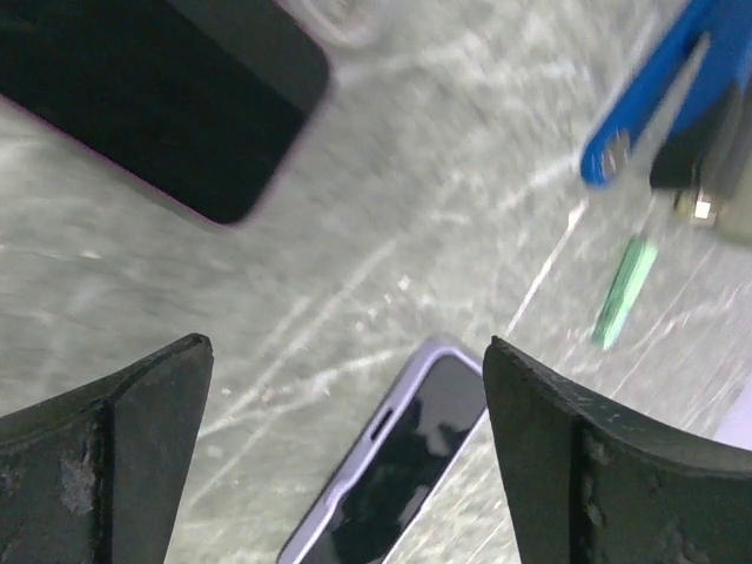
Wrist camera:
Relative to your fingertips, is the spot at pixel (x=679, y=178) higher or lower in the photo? Higher.
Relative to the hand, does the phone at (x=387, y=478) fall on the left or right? Right.
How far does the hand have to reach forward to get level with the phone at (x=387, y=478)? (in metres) Roughly 0.011 metres.
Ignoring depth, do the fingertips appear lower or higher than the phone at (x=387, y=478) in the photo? Higher.
